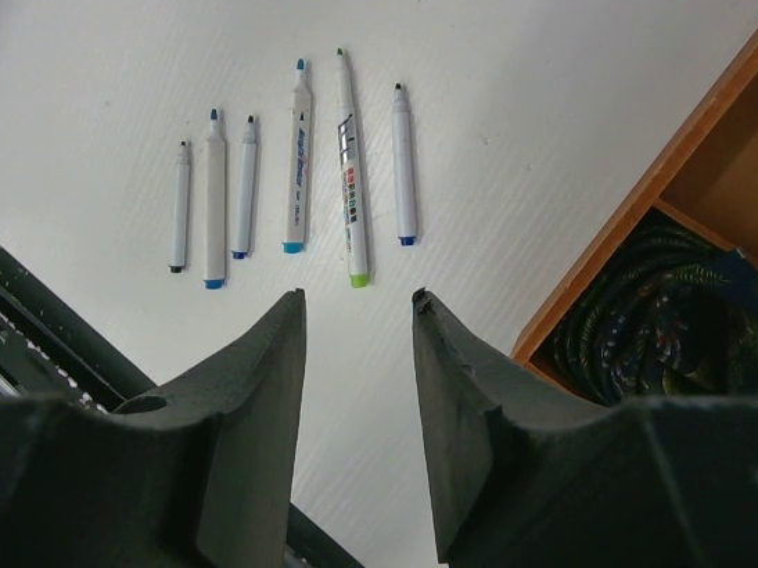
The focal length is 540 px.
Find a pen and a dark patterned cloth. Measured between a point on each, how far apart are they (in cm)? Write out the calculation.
Pen: pixel (352, 176), depth ≈ 29.8 cm
Dark patterned cloth: pixel (678, 317), depth ≈ 19.0 cm
Difference across the image ≈ 13.3 cm
Depth difference = 29.8 - 19.0 = 10.8 cm
Distance = √(difference across the image² + depth difference²) = √(13.3² + 10.8²) = 17.1 cm
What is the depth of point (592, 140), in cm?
25.8
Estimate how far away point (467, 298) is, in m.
0.288
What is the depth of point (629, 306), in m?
0.210
